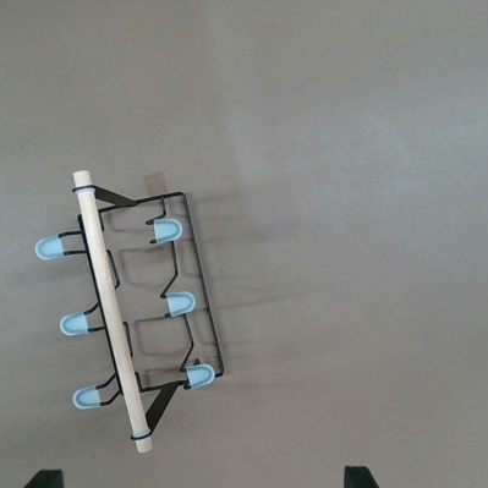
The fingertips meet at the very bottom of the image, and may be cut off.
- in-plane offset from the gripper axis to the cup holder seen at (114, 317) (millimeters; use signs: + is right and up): [-96, 23]
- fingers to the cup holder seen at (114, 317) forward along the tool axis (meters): 0.249
